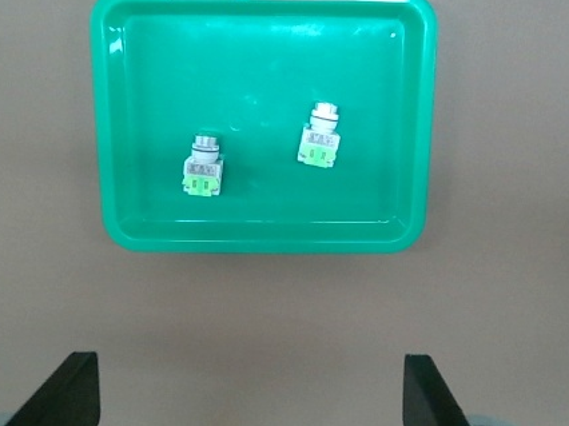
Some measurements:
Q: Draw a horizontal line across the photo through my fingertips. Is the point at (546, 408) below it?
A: yes
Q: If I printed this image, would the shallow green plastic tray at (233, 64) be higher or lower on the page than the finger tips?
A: higher
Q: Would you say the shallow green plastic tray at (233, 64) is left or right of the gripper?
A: left
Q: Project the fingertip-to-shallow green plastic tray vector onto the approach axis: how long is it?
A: 377 mm
